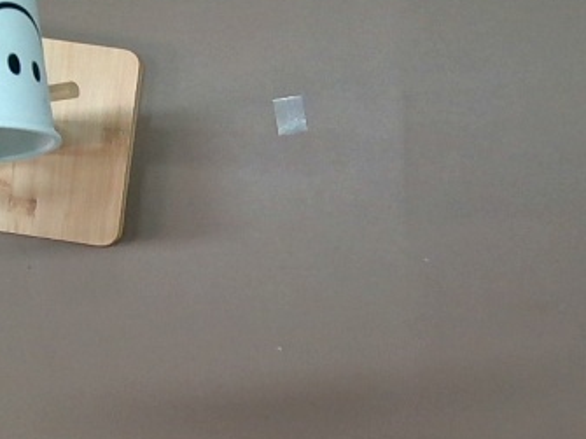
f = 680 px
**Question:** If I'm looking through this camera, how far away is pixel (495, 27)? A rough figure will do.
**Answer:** 56 cm

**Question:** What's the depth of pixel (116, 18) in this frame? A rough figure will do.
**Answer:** 57 cm

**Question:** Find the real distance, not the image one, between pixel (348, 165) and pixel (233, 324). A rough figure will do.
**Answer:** 16 cm

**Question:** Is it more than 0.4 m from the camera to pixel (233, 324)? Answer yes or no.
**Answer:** Yes

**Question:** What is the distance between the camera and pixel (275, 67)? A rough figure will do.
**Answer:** 57 cm

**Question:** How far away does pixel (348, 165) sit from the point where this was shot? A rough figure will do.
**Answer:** 56 cm

